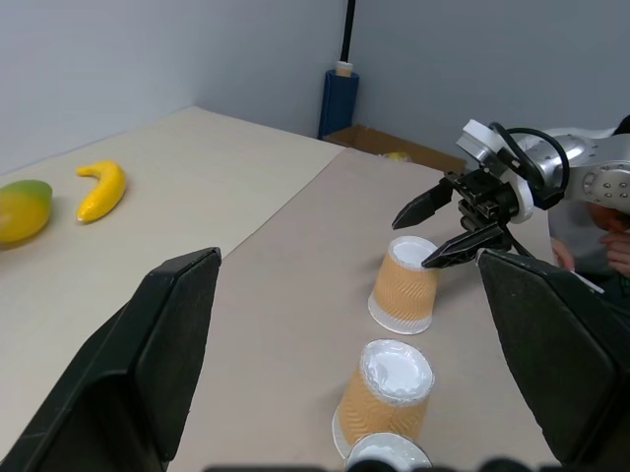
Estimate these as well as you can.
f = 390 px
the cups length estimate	10 centimeters
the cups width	6 centimeters
